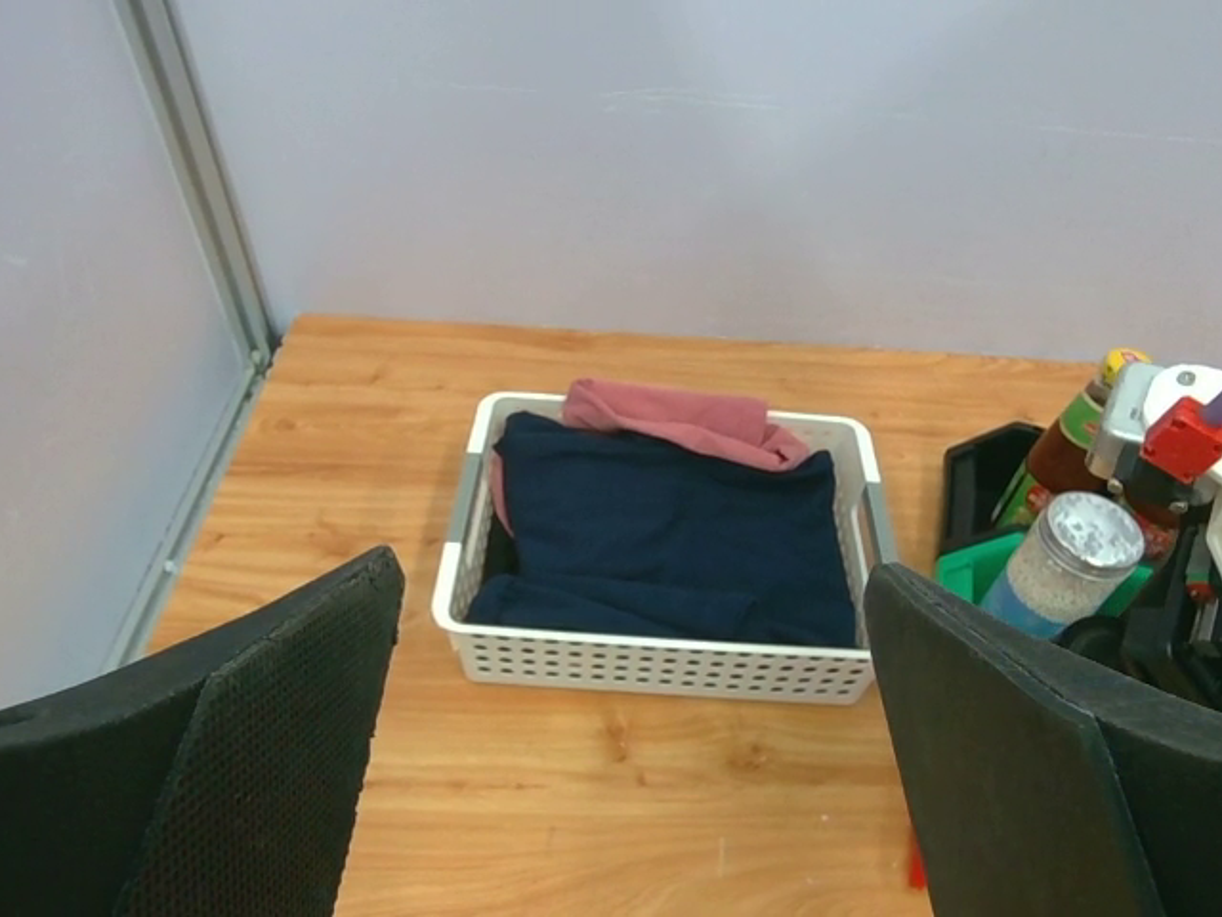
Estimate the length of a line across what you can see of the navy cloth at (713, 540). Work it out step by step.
True size ≈ 24.1 cm
Opposite edges: (507, 518), (841, 555)
Apparent size = √((841 - 507)² + (555 - 518)²) = 336 px
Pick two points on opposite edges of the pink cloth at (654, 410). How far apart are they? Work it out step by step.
True size ≈ 18.2 cm
Opposite edges: (570, 392), (804, 444)
Apparent size = √((804 - 570)² + (444 - 392)²) = 240 px
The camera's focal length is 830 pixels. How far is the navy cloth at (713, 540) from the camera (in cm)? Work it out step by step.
Distance from the camera = focal length · true size / apparent size = 830 · 24.1 / 336 = 59.5 cm
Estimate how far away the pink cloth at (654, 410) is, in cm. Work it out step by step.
Distance from the camera = focal length · true size / apparent size = 830 · 18.2 / 240 = 62.9 cm
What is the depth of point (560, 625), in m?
0.496
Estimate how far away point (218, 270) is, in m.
0.728
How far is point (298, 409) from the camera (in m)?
0.717
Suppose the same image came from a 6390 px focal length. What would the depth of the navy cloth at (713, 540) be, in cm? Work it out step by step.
Distance from the camera = focal length · true size / apparent size = 6390 · 24.1 / 336 = 458.3 cm
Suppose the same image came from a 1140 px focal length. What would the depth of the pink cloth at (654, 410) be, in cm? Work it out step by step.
Distance from the camera = focal length · true size / apparent size = 1140 · 18.2 / 240 = 86.5 cm
